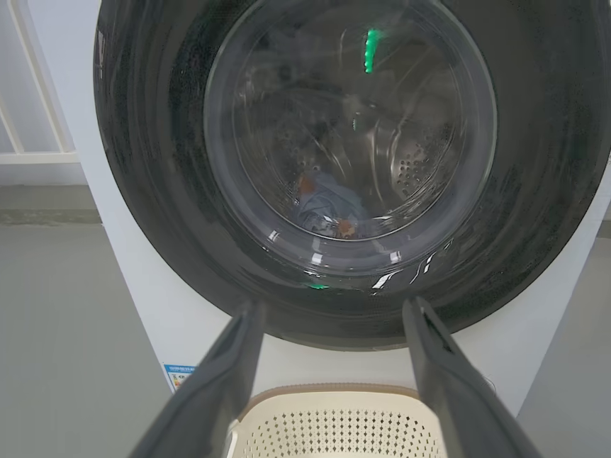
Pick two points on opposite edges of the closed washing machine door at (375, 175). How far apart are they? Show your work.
True span ≈ 45.7 cm
Edges: (113, 175), (602, 175)
Apparent span = 602 − 113 = 489 px
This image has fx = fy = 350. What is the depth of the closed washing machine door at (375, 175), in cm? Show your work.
Depth = focal length × true span ÷ apparent span = 350 × 45.7 ÷ 489 = 32.7 cm
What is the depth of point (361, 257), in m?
0.425
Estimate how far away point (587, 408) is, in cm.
59.0
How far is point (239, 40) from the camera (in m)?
0.310
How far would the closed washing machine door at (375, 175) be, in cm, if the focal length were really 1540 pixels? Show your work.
Depth = focal length × true span ÷ apparent span = 1540 × 45.7 ÷ 489 = 143.9 cm
